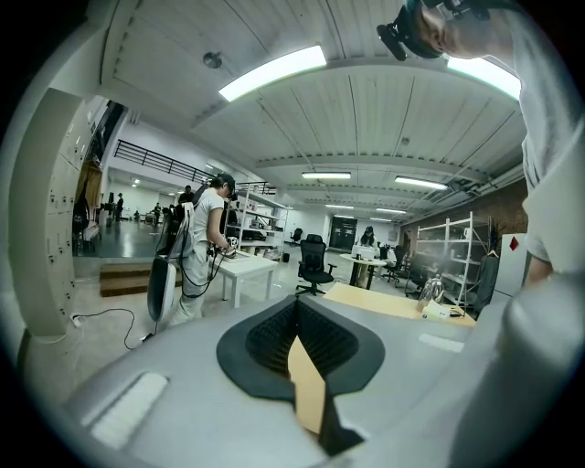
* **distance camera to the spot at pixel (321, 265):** 2.45 m
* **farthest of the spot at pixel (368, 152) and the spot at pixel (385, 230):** The spot at pixel (385, 230)
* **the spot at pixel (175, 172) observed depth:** 5.34 m
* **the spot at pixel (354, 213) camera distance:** 4.92 m
